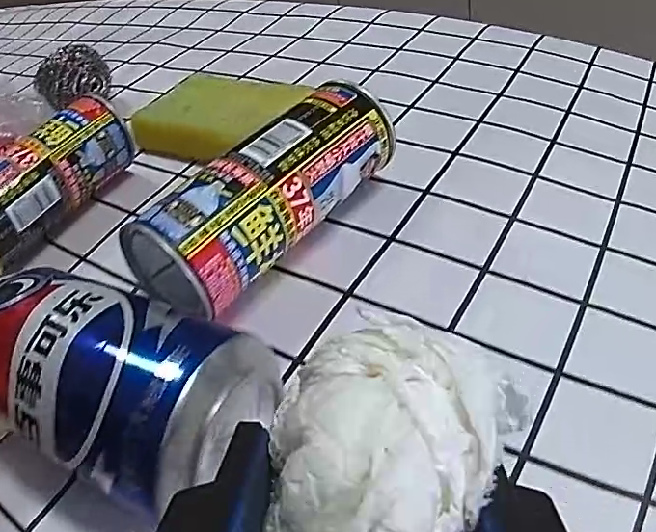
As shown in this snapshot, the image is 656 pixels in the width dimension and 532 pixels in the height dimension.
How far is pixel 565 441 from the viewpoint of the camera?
0.612 feet

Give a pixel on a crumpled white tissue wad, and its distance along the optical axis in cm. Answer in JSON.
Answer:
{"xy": [378, 463], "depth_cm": 9.4}

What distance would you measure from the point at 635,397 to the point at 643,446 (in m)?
0.021

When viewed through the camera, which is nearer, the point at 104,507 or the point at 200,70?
the point at 104,507

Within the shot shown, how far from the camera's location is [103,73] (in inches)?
15.86

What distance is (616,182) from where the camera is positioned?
287 millimetres

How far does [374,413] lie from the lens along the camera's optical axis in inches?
3.90

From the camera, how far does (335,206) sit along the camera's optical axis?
0.891 ft

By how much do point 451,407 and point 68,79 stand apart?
38.4cm

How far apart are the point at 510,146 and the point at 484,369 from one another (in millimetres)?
236

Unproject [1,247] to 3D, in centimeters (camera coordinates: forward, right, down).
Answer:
(26.7, -16.5, -1.1)

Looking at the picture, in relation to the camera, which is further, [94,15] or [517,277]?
[94,15]

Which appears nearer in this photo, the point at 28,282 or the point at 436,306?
the point at 28,282

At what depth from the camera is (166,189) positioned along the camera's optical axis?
1.067 feet

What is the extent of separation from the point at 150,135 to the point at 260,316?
16.6 cm

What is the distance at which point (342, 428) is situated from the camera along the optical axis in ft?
0.319

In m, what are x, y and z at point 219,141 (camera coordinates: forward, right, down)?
(0.321, -0.060, -0.069)

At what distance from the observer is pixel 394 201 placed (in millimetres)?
292
